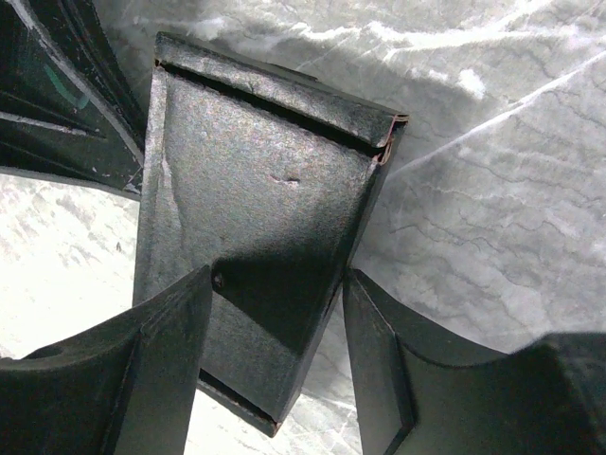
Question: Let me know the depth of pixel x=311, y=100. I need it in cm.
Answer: 11.2 cm.

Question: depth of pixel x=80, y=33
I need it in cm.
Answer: 13.4 cm.

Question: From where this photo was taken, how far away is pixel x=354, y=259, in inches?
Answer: 5.9 in.

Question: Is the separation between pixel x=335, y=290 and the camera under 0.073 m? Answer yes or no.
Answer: No.

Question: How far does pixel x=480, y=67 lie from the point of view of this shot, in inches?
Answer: 4.4 in.

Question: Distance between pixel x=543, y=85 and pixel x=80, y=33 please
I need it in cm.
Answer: 14.2 cm.

